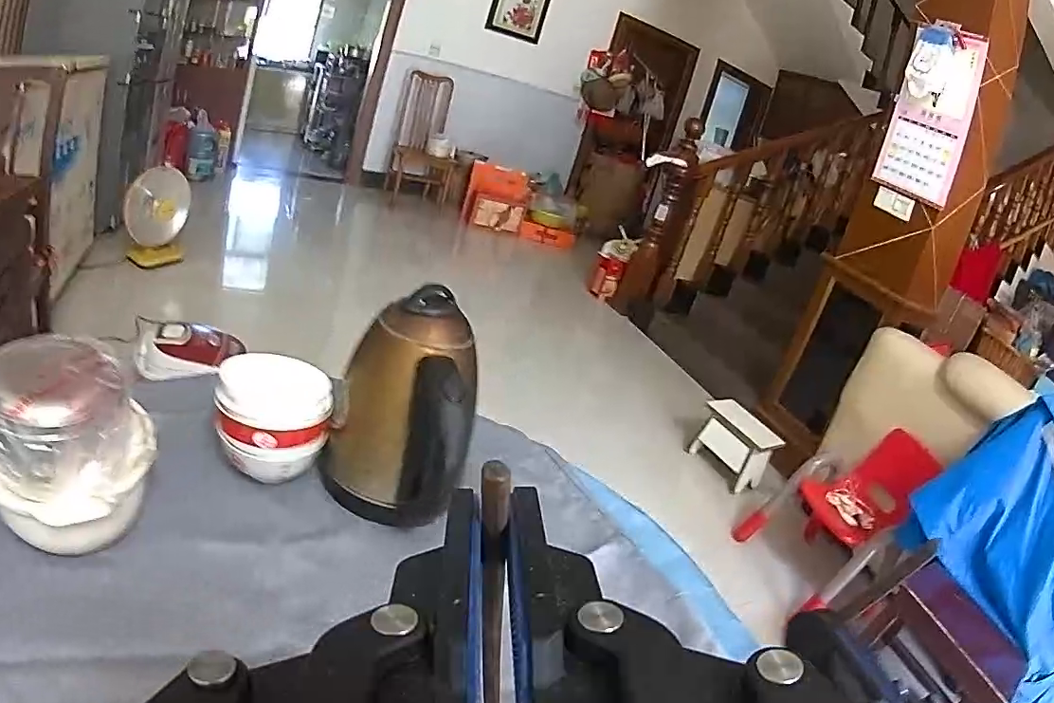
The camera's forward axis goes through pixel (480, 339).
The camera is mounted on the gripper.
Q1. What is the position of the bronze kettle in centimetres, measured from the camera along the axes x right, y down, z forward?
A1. (-7.1, 5.2, 52.8)

